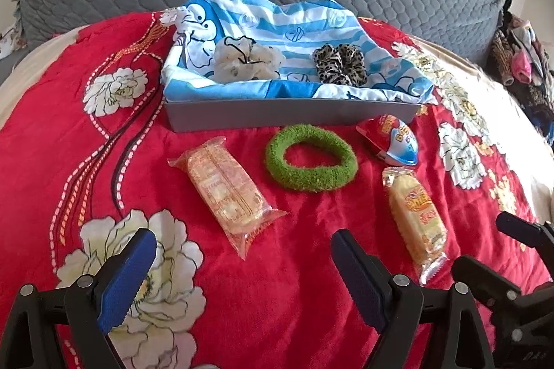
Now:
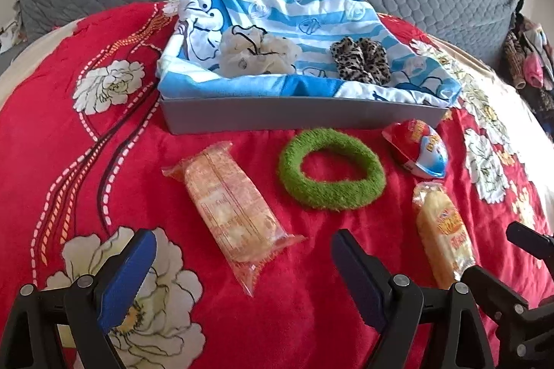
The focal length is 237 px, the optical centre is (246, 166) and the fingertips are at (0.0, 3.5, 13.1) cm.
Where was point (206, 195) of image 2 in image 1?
[205, 178]
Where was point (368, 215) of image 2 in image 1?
[343, 196]
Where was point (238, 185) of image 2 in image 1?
[232, 170]
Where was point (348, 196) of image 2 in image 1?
[324, 178]
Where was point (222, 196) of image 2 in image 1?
[218, 179]
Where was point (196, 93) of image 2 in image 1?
[195, 97]
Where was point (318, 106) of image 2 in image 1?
[299, 105]
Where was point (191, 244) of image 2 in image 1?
[193, 220]
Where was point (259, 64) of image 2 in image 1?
[248, 71]
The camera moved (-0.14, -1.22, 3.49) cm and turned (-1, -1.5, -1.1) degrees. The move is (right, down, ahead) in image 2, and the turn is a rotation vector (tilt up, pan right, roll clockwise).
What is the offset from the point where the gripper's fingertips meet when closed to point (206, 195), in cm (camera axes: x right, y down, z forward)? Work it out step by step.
Match in image 1: (205, 178)
Lens distortion: small
With the camera's turn undone = (205, 178) rotated by (1, 1.5, 1.1) degrees = (211, 173)
Disparity in y = 173 − 195 = -22 px
Pixels from centre = 173 − 166 = 7 px
Depth = (focal length × move down − pixels from centre × move ahead) / disparity = (237 × (-1.22) − 7 × 3.49) / (-22) = (-289.14 − 24.43) / (-22) = -313.57 / (-22) = 14.3 cm
Right of the camera = (x − centre x) × depth / focal length = (206 − 246) × 14.3 / 237 = -2.4 cm
Down from the camera = (y − centre y) × depth / focal length = (195 − 166) × 14.3 / 237 = 1.7 cm
From the fingertips = (right, down, depth) − fingertips = (-2.4, 1.7, 14.3) − (0.0, 3.5, 13.1) = (-2.4, -1.8, 1.2) cm
Would the fingertips close on that exact spot? no
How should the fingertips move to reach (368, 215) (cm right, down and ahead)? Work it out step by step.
Match in image 1: (343, 196)
Lens distortion: too large to triangulate
Depth by eye ≈ 15.7 cm
Right of the camera ≈ 9.1 cm
Down from the camera ≈ 3.7 cm
From the fingertips = (right, down, depth) − fingertips = (9.1, 3.7, 15.7) − (0.0, 3.5, 13.1) = (9.1, 0.2, 2.6) cm
Would the fingertips close on that exact spot? no
